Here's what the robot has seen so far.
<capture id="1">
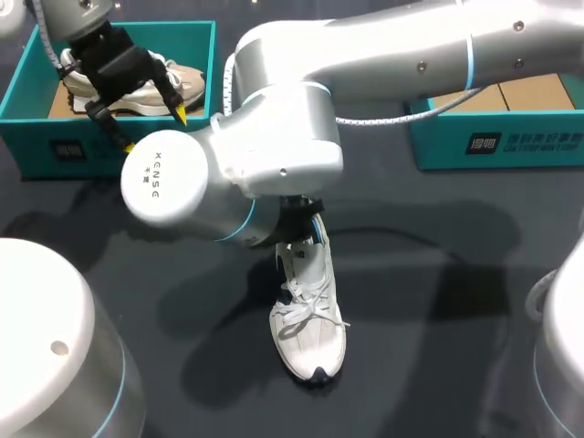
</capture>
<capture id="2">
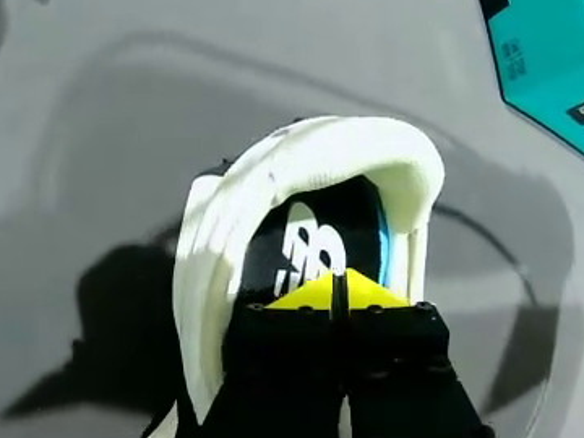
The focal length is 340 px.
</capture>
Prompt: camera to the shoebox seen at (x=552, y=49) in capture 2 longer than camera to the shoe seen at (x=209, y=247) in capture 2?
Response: yes

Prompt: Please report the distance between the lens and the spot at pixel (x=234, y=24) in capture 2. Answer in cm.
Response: 20.4

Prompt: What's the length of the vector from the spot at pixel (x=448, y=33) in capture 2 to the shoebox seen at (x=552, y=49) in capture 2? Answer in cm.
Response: 11.5

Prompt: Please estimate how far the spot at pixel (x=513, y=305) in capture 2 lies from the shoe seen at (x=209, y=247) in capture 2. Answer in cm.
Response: 28.9

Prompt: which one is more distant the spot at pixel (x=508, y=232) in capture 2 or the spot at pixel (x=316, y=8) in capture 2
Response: spot at pixel (x=508, y=232) in capture 2

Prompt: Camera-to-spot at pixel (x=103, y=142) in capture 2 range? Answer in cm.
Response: 16.6

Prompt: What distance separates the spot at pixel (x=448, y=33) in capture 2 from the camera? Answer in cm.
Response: 28.9

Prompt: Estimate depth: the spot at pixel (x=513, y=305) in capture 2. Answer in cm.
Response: 26.6

